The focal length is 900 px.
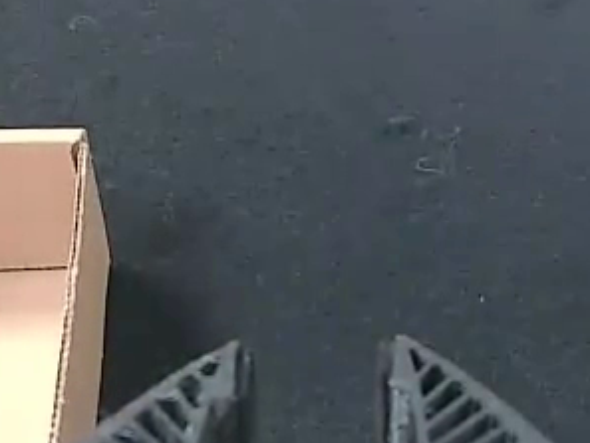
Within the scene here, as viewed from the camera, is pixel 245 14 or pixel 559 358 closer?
pixel 559 358

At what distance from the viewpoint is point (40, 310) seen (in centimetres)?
26.5

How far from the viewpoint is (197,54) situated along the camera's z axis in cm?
33.7

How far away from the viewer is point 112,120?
314mm

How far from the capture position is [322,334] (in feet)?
0.83

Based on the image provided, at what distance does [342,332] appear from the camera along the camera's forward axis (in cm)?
25.4

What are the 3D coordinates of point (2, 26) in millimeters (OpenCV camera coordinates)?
(-112, -75, 351)

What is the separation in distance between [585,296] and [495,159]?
59 millimetres

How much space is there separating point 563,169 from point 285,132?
0.09 metres

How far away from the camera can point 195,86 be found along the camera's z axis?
0.33 m

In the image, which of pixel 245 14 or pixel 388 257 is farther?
pixel 245 14

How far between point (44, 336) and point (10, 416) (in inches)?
0.99

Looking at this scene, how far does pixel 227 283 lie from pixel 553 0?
0.606 feet

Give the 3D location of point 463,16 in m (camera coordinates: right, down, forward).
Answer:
(0.066, -0.080, 0.349)

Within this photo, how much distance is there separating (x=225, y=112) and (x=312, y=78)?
0.04 m

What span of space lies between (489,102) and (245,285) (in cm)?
11.5

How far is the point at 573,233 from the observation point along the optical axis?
0.28 meters

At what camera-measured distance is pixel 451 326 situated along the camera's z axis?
25.5 centimetres

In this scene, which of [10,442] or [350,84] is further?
[350,84]

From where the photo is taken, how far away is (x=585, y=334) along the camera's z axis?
25.2 centimetres

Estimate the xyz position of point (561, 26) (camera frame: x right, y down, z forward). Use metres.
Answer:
(0.103, -0.075, 0.344)
